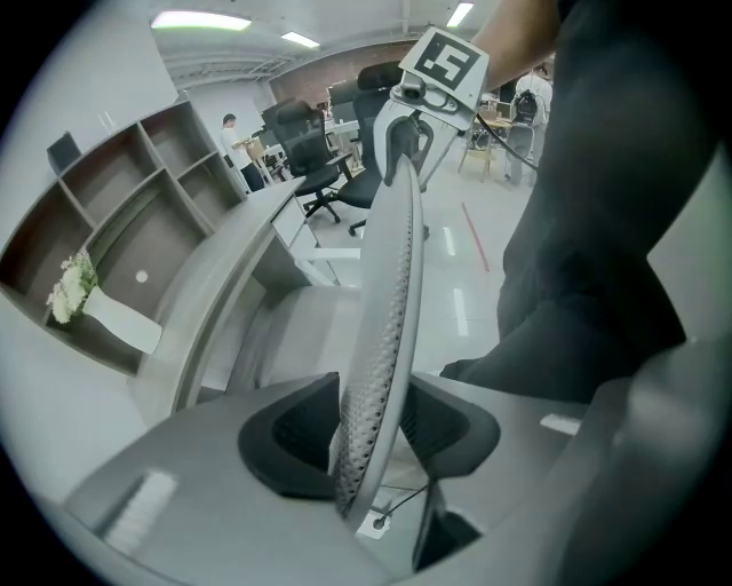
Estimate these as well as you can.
What's the as-the-crow-flies distance from pixel (x=435, y=222) to pixel (x=380, y=180)? Measure in mm. Roughly is fine.
Answer: They're about 644 millimetres apart.
Please determine how far apart pixel (x=454, y=385) and pixel (x=296, y=412) are. Measure in mm. Roughly is fine.
Answer: roughly 78 millimetres
Is the separation between pixel (x=296, y=412) and the camera under 100 millimetres? (Y/N)
Answer: Y.
